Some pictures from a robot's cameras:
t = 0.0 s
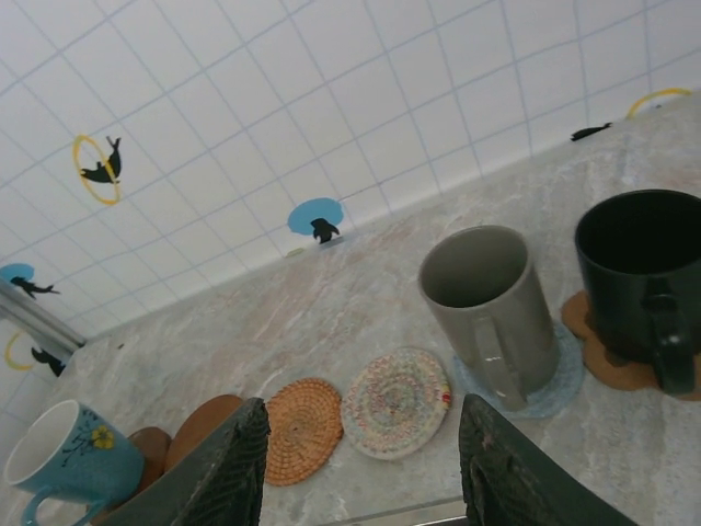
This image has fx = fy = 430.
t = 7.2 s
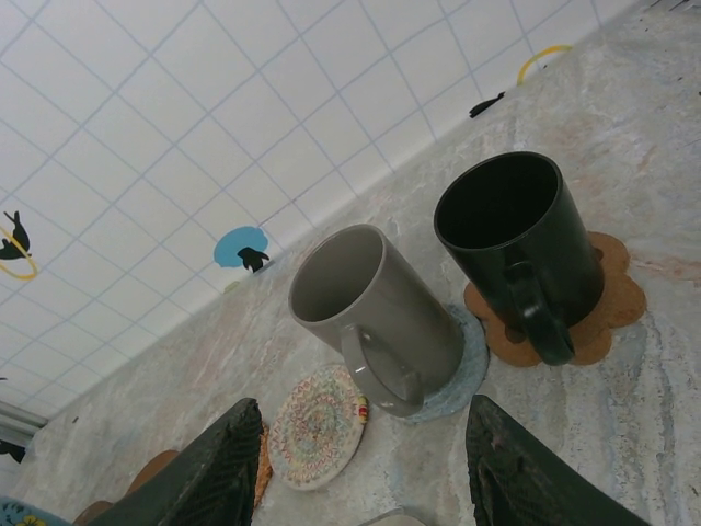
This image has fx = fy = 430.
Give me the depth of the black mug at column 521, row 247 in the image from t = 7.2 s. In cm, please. 23.2 centimetres
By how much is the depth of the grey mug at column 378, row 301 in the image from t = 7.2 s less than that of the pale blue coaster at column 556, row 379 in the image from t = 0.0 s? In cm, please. 7.4 centimetres
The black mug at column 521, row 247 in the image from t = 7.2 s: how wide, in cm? 7.4 centimetres
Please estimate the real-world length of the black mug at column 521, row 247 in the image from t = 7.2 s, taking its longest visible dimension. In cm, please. 12.3 centimetres
